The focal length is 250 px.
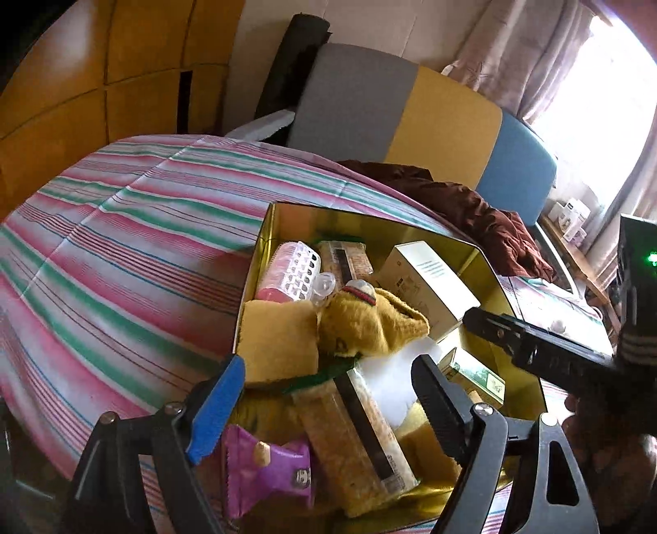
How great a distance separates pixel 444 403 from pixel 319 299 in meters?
0.157

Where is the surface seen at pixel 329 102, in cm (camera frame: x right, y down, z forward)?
(0.8, -67.9, 74.9)

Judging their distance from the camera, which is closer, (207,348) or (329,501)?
(329,501)

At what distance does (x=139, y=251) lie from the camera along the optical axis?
0.226m

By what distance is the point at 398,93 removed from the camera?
68.5 cm

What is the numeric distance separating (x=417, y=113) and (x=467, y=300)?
828 millimetres

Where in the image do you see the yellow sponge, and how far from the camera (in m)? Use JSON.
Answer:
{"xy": [279, 341], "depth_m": 0.165}

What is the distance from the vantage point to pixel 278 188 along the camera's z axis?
0.362m

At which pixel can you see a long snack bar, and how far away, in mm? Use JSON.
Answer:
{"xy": [353, 436], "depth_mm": 135}

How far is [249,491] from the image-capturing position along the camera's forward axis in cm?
9.9

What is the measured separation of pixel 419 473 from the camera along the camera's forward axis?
0.148 meters

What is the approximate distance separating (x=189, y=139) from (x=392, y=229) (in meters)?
0.490

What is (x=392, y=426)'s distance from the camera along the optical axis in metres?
0.153

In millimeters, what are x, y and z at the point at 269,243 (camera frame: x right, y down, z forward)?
(-61, -47, 261)

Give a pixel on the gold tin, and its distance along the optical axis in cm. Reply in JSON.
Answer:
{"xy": [483, 265], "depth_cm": 28.4}

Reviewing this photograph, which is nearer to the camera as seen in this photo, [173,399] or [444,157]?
[173,399]

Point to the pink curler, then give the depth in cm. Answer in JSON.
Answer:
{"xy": [290, 275], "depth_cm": 21.0}

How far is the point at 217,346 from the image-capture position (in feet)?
0.623

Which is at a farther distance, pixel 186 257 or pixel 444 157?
pixel 444 157

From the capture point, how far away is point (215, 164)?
1.241 feet

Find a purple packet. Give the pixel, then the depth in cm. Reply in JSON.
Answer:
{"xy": [267, 473], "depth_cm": 10.6}

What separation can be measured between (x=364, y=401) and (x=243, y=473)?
85 mm
